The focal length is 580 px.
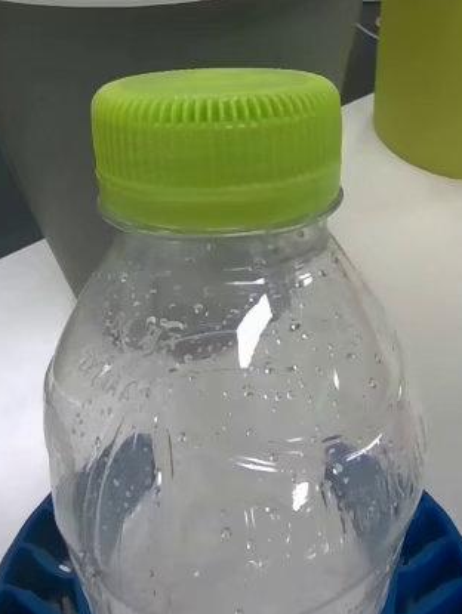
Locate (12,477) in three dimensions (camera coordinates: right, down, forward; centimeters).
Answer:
(-11.8, 9.2, 31.8)

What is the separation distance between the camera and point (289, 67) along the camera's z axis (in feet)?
0.72

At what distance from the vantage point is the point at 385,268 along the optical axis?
41.3 cm

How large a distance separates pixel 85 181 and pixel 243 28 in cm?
9.5

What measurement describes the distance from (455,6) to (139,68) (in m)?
0.28

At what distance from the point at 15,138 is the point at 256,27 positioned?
115mm

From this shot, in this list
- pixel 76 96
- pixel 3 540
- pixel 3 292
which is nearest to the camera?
pixel 76 96

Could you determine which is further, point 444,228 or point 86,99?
point 444,228

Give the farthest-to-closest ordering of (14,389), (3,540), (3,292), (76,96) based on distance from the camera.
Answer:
1. (3,292)
2. (14,389)
3. (3,540)
4. (76,96)

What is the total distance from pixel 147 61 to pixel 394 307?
25.4 centimetres

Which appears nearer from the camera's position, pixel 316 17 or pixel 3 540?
pixel 316 17

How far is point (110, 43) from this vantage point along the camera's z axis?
18.7 centimetres

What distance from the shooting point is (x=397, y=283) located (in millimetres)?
403

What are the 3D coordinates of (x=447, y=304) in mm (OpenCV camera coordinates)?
(147, -2, 390)

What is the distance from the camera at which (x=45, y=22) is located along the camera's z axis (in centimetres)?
18.2

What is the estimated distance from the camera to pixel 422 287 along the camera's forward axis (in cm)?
40.0

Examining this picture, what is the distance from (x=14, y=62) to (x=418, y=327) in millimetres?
283

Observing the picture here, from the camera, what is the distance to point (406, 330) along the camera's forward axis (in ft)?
1.24

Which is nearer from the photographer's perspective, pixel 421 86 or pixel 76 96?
pixel 76 96

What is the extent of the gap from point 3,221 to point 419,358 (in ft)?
4.38

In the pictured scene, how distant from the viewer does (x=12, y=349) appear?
37.3 cm

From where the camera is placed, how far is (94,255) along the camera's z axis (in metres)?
0.30

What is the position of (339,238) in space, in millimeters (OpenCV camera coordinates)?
(81, -51, 431)
